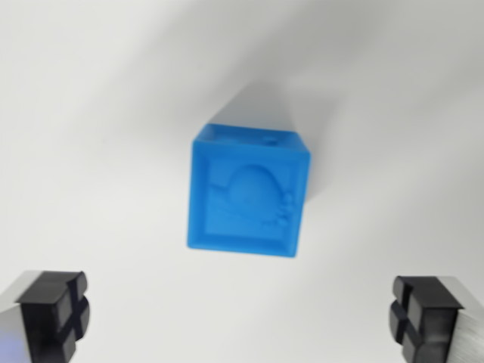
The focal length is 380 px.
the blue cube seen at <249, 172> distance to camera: 17.1 centimetres
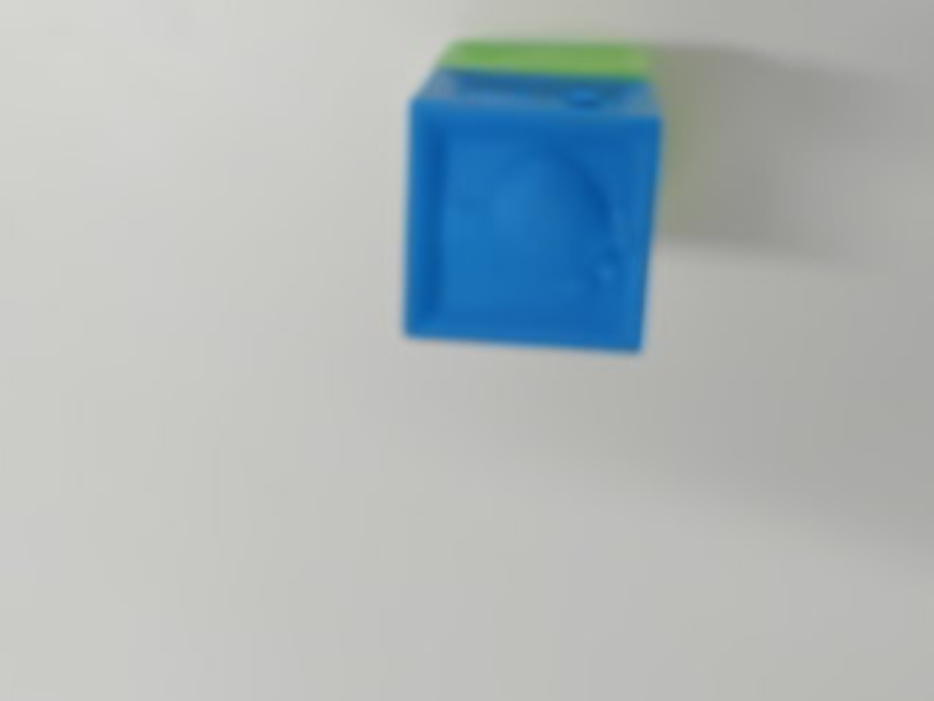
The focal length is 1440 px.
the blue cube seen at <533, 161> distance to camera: 31.0 centimetres
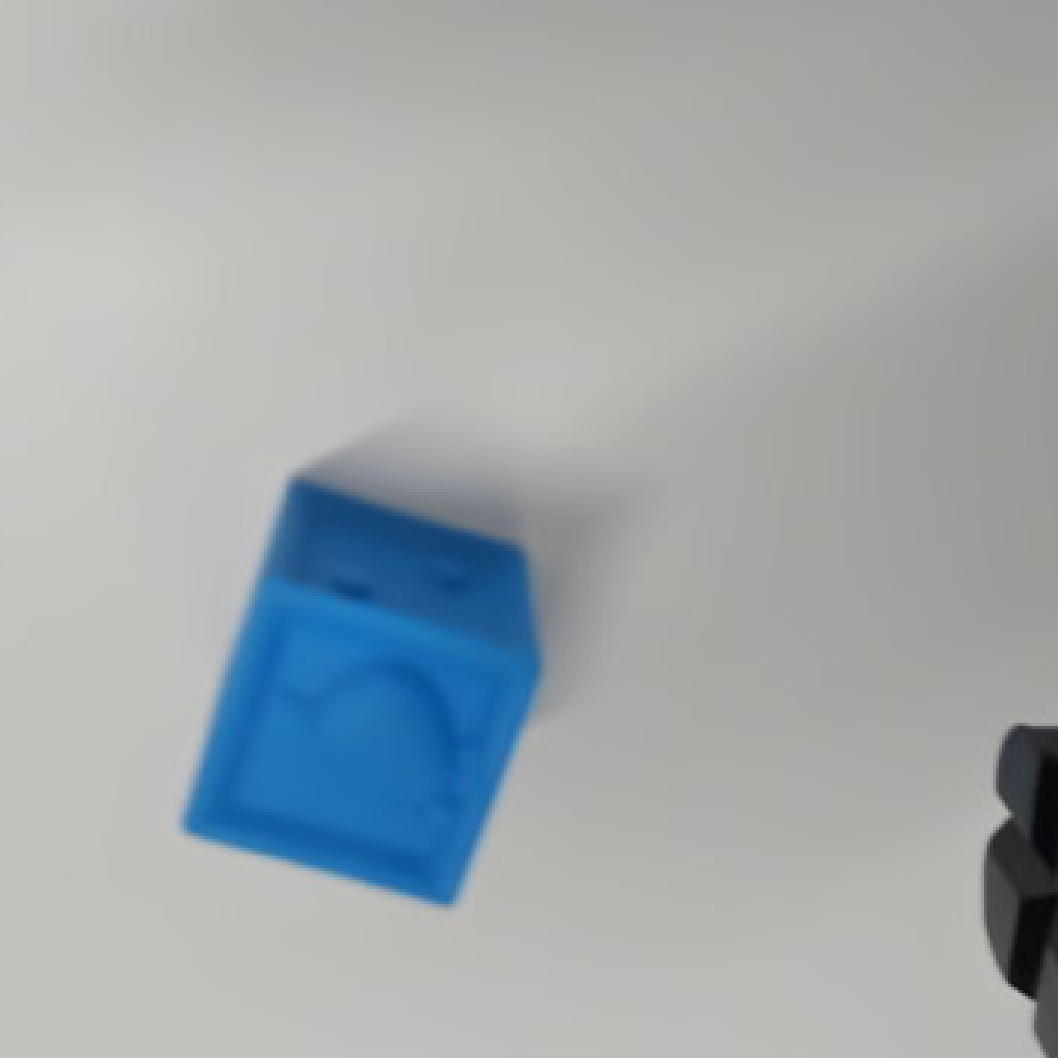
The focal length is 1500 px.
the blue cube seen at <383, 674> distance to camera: 26.6 centimetres
